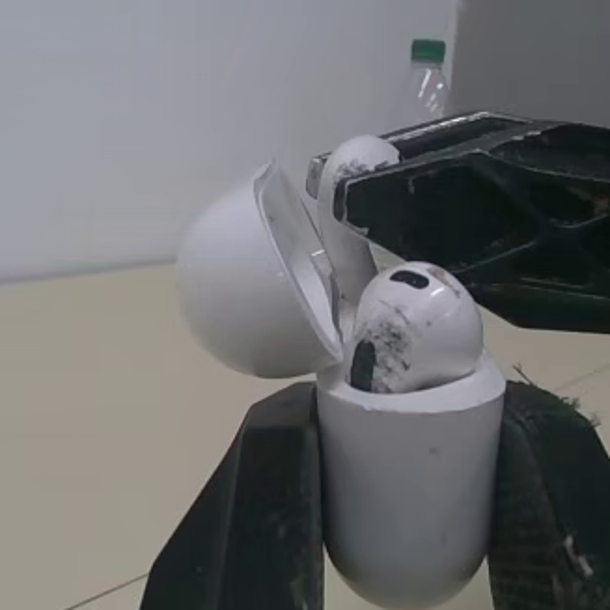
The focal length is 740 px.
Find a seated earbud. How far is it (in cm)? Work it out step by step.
Position in the image: (416, 338)
Edges: (353, 328), (482, 328)
Apparent span = 482 - 353 = 129 px
Actual span: about 1.4 cm
Distance from the camera = focal length * actual span / apparent span = 740 * 1.4 / 129 = 8.0 cm
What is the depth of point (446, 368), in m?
0.08
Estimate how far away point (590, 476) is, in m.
0.07
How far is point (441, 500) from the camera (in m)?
0.08
